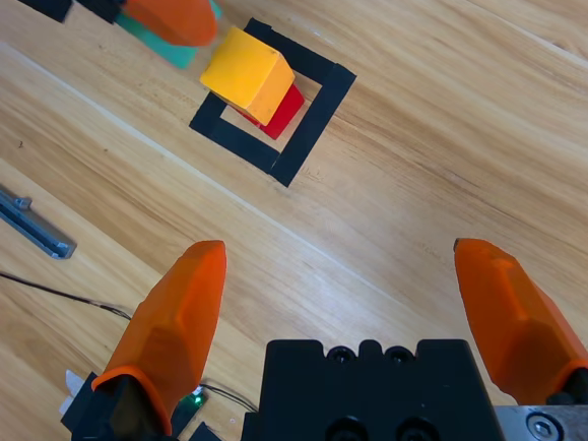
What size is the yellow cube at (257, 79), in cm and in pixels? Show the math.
Actual size ≈ 5.0 cm
Endpoints: (215, 53), (284, 96)
Apparent size = √((284 − 215)² + (96 − 53)²) = 81 px
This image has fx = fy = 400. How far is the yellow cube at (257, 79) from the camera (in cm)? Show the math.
Depth = focal length × actual size ÷ apparent size = 400 × 5.0 ÷ 81 = 24.7 cm
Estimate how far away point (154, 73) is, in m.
0.34
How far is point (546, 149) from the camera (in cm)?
28.3
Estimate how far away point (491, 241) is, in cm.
28.9
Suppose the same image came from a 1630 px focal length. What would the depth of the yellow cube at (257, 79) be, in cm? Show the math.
Depth = focal length × actual size ÷ apparent size = 1630 × 5.0 ÷ 81 = 100.6 cm
